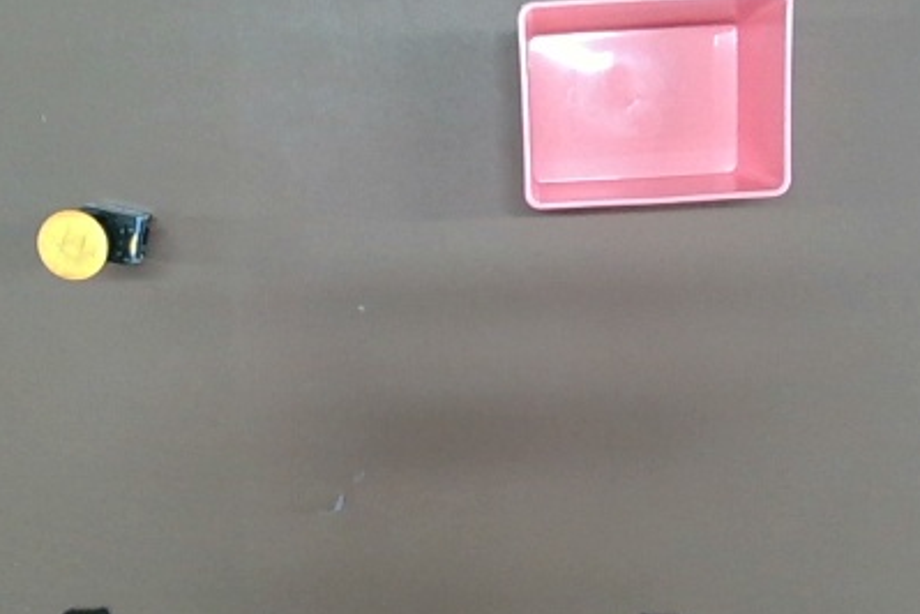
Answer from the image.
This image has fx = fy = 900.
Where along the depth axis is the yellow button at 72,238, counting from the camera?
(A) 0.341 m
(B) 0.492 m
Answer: B
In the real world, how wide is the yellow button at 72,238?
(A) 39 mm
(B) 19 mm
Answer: A
